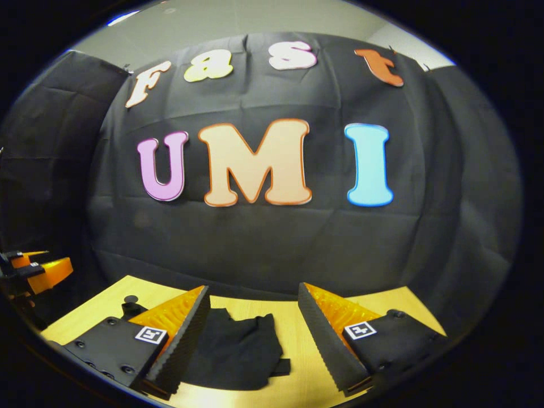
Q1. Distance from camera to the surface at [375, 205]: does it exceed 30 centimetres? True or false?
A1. true

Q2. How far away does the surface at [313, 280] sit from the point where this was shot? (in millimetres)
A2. 567 millimetres

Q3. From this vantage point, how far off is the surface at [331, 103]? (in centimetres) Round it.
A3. 53 centimetres

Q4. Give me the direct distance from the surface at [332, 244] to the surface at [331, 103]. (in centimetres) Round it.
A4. 53 centimetres

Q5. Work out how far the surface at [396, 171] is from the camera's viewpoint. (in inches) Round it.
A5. 20 inches

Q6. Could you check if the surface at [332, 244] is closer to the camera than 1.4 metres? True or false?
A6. true

